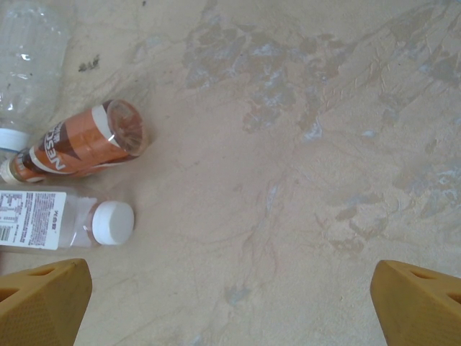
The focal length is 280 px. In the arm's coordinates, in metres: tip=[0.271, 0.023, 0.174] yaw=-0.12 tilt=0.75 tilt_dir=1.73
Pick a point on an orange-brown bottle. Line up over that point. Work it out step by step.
Orange-brown bottle: at (106, 136)
Spot straight below the gripper: (277, 254)
Error right in the picture ≈ -0.135 m
Error up in the picture ≈ 0.097 m
Picture right, in the arm's axes = (cos(yaw), sin(yaw)) = (cos(-0.12), sin(-0.12)) = (0.993, -0.120)
Picture up, in the arm's axes = (-sin(yaw), cos(yaw)) = (0.120, 0.993)
Move = error right × picture right + error up × picture up = -0.135 × (0.993, -0.120) + 0.097 × (0.120, 0.993) = (-0.122, 0.113) m
New position = tip + move = (0.271, 0.023) + (-0.122, 0.113) = (0.149, 0.136) m
Distance to move = √((-0.122)² + 0.113²) = 0.166 m
Lined up before moving (within 0.02 m)? 0.166 ≥ 0.02, so no
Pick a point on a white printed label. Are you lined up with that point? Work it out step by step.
White printed label: at (31, 215)
Spot straight below the gripper: (277, 254)
Error right in the picture ≈ -0.226 m
Error up in the picture ≈ 0.033 m
Picture right, in the arm's axes = (cos(yaw), sin(yaw)) = (cos(-0.12), sin(-0.12)) = (0.993, -0.120)
Picture up, in the arm's axes = (-sin(yaw), cos(yaw)) = (0.120, 0.993)
Move = error right × picture right + error up × picture up = -0.226 × (0.993, -0.120) + 0.033 × (0.120, 0.993) = (-0.220, 0.060) m
New position = tip + move = (0.271, 0.023) + (-0.220, 0.060) = (0.051, 0.083) m
Distance to move = √((-0.220)² + 0.060²) = 0.228 m
Lined up (within 0.02 m)? 0.228 ≥ 0.02, so no
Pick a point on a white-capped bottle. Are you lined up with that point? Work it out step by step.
White-capped bottle: at (48, 218)
Spot straight below the gripper: (277, 254)
Error right in the picture ≈ -0.204 m
Error up in the picture ≈ 0.031 m
Picture right, in the arm's axes = (cos(yaw), sin(yaw)) = (cos(-0.12), sin(-0.12)) = (0.993, -0.120)
Picture up, in the arm's axes = (-sin(yaw), cos(yaw)) = (0.120, 0.993)
Move = error right × picture right + error up × picture up = -0.204 × (0.993, -0.120) + 0.031 × (0.120, 0.993) = (-0.199, 0.055) m
New position = tip + move = (0.271, 0.023) + (-0.199, 0.055) = (0.072, 0.078) m
Distance to move = √((-0.199)² + 0.055²) = 0.206 m
Lined up (within 0.02 m)? 0.206 ≥ 0.02, so no
